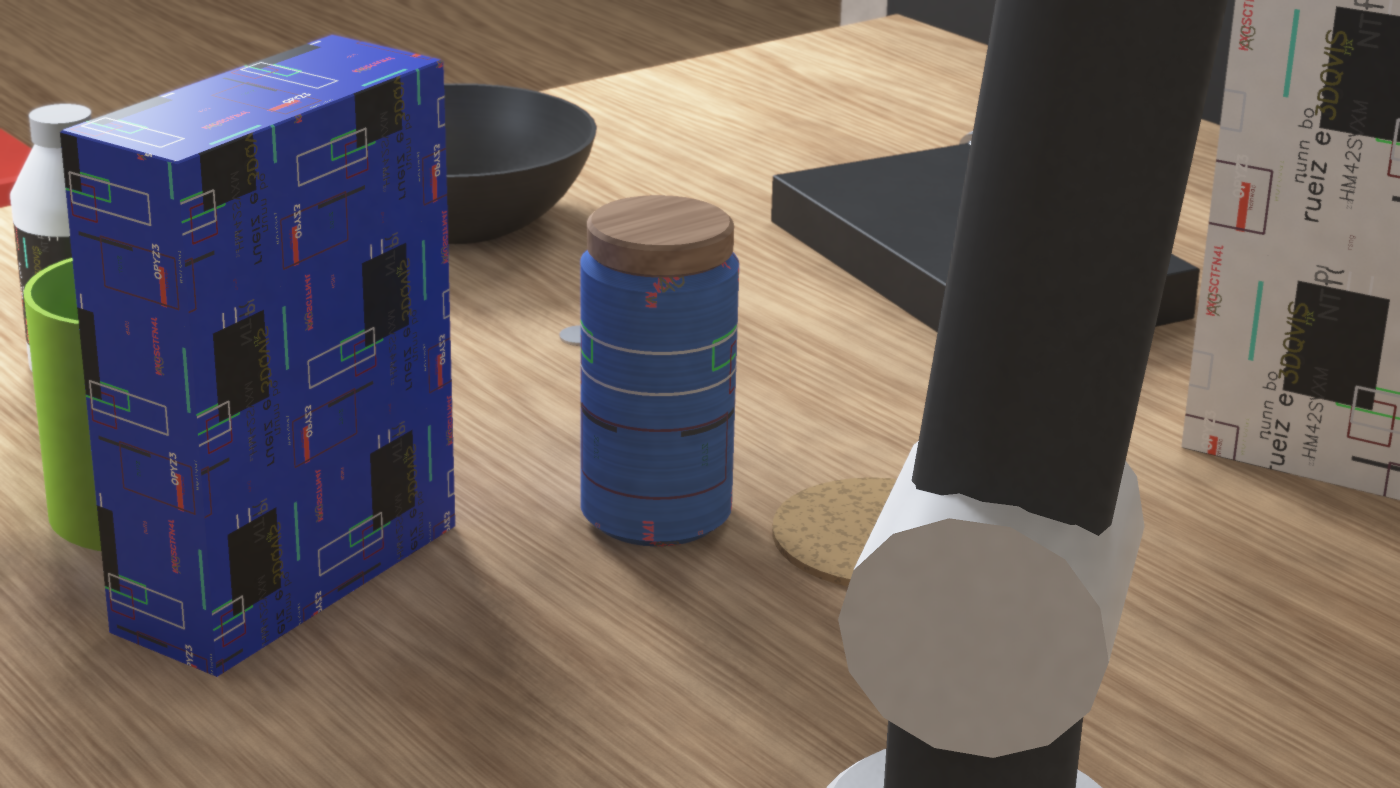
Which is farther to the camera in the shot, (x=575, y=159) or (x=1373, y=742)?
(x=575, y=159)

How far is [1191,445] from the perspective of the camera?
1171 mm

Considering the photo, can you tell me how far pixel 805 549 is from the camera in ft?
3.49

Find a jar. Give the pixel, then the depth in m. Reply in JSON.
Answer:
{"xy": [658, 369], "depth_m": 1.028}

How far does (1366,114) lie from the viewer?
1.07m

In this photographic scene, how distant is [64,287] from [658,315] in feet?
0.91

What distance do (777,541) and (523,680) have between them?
6.20 inches

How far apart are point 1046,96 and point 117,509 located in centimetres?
45.7

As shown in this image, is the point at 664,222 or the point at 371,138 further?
the point at 664,222

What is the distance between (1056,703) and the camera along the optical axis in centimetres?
74.5

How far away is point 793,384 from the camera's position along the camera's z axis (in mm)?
1233

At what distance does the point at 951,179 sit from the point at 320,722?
633 millimetres

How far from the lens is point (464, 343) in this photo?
4.169ft

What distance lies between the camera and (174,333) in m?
0.90

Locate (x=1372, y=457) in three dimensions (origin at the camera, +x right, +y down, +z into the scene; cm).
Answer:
(32.0, 3.0, 112.7)

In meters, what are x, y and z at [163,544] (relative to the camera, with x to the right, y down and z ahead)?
(-0.216, 0.061, 0.953)

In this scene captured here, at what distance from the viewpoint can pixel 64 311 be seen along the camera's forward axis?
1.08 m

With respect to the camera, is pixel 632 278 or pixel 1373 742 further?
pixel 632 278
